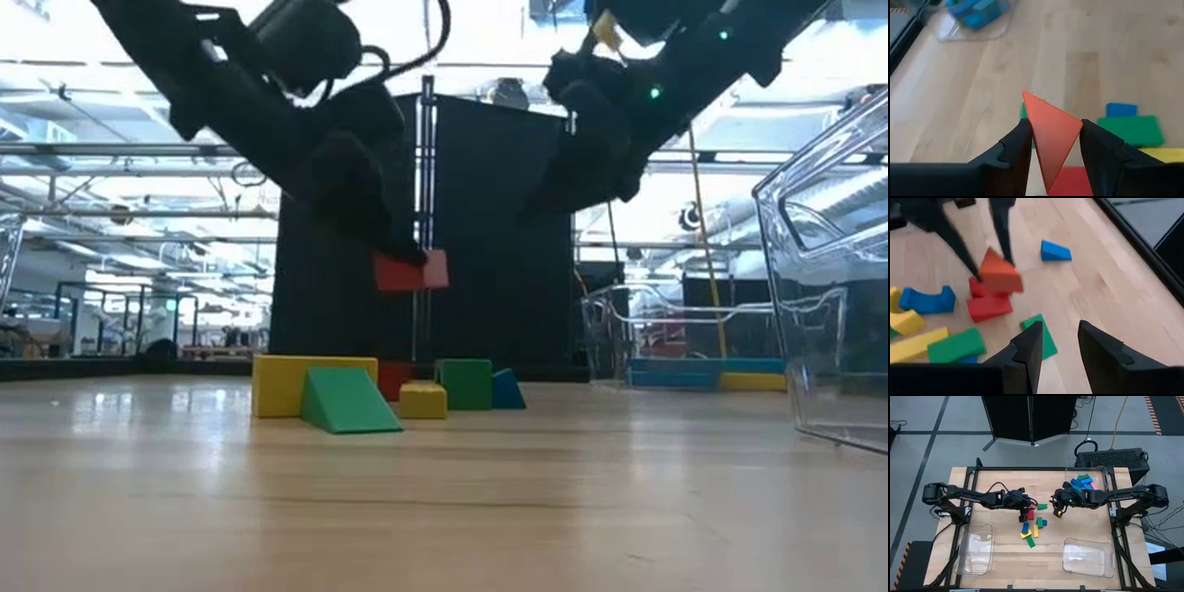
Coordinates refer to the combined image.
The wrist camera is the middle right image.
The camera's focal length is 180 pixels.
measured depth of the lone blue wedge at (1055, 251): 331 millimetres
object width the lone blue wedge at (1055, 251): 34 millimetres
